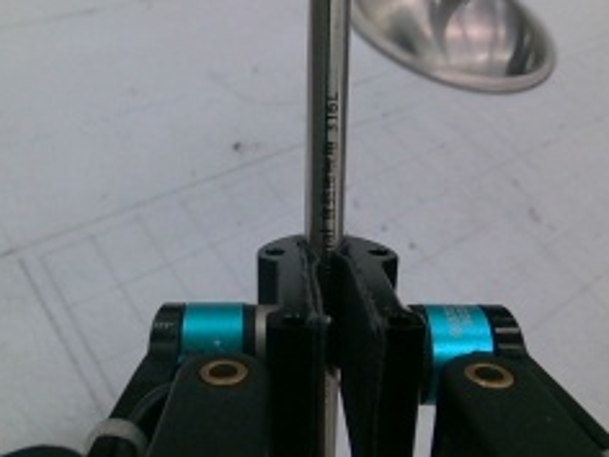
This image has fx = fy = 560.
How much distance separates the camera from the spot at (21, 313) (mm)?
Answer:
around 181 mm
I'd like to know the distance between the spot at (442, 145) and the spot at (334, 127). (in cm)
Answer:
around 21.4 cm
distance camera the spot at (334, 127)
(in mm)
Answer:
around 92 mm
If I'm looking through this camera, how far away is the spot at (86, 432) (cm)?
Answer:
around 16.4 cm
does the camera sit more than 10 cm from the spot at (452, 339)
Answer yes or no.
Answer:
no
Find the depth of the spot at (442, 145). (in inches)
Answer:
around 11.6 in
